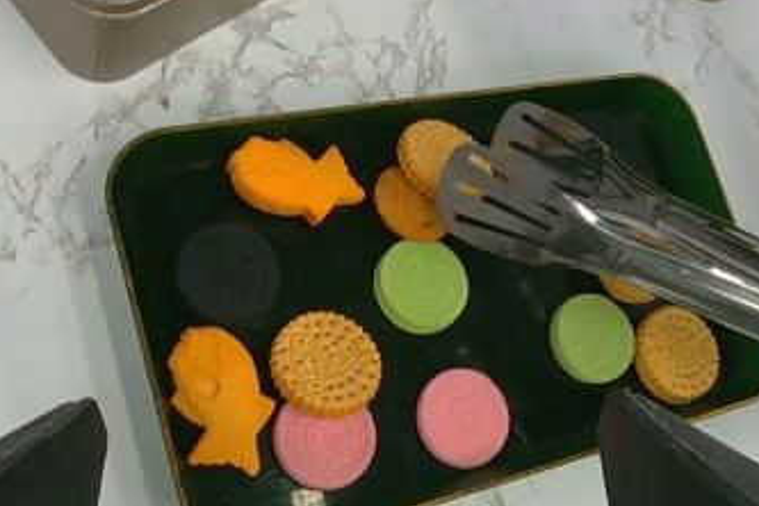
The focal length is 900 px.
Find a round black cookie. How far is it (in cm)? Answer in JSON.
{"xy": [224, 260], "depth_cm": 37.9}
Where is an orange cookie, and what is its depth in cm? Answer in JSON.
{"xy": [327, 368], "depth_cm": 37.6}
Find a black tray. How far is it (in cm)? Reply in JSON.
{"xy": [169, 190], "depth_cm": 39.0}
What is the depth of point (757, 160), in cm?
52.0
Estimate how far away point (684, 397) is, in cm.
43.9
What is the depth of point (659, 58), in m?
0.516
